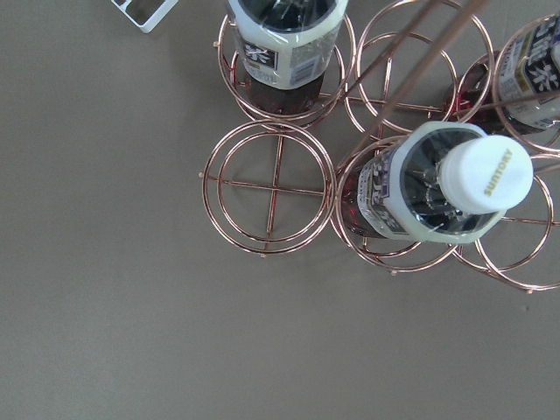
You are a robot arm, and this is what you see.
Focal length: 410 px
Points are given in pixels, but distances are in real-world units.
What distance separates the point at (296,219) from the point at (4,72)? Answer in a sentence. The actual distance between the point at (296,219) and the point at (4,72) is close to 30.4 centimeters.
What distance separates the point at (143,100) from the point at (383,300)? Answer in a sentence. The actual distance between the point at (143,100) and the point at (383,300) is close to 28.9 centimeters.
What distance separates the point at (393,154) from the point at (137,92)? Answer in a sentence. The actual distance between the point at (393,154) and the point at (137,92) is close to 26.7 centimeters.
